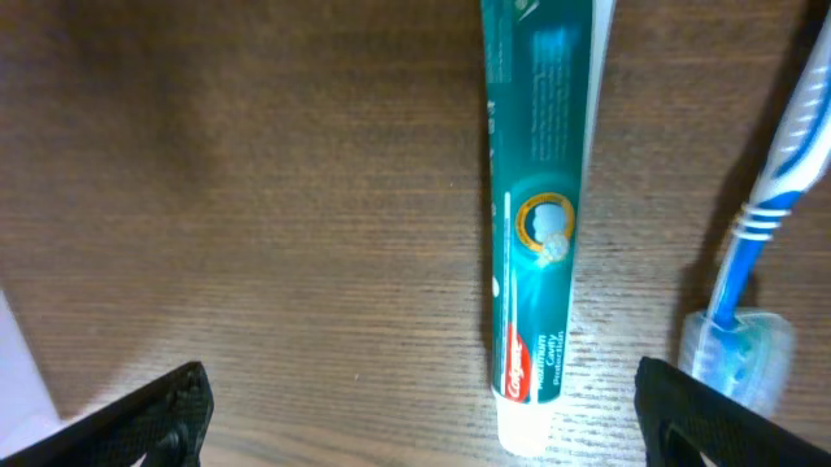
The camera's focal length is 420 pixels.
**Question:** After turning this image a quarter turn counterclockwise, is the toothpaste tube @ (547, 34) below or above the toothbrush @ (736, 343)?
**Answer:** Below.

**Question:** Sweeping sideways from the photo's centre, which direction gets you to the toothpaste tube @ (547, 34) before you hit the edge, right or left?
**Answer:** Right.

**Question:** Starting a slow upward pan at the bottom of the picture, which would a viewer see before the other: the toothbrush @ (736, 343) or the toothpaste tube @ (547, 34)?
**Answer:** The toothbrush.

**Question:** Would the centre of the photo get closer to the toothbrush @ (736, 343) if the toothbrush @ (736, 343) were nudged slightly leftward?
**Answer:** Yes.

